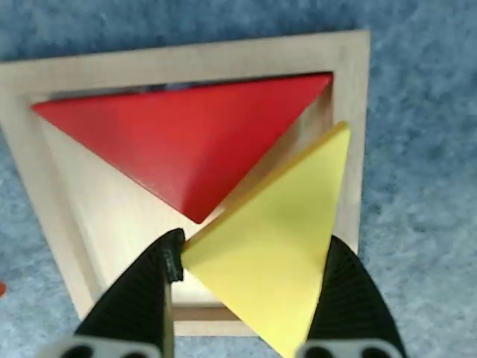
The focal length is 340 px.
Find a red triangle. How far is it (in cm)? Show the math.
Location: (188, 145)
Edge pixels: (181, 90), (194, 220)
Span in the image = √((194 - 181)² + (220 - 90)²) = 131 px
True span ≈ 4.6 cm
Depth = focal length · true span / span in the image = 340 · 4.6 / 131 = 11.9 cm
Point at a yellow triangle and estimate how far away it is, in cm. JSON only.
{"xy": [258, 256], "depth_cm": 10.7}
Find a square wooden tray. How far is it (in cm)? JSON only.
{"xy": [100, 219], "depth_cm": 13.6}
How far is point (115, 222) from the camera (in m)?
0.14
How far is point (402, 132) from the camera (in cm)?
11.4
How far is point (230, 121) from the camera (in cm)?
10.5
